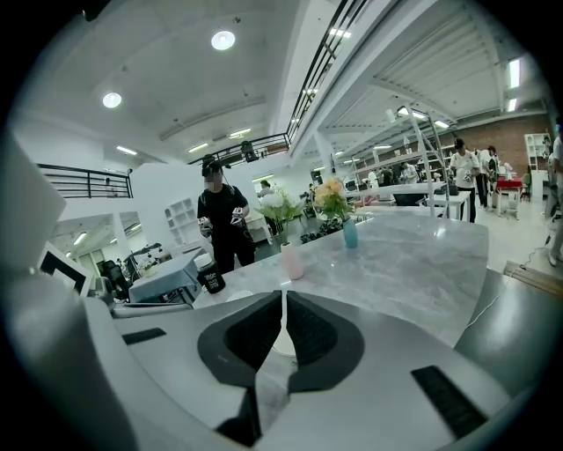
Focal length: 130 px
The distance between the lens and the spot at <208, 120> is three hundred eighty-five centimetres.
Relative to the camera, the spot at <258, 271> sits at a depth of fifty-seven centimetres.
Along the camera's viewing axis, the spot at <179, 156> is four hundred eight centimetres out.
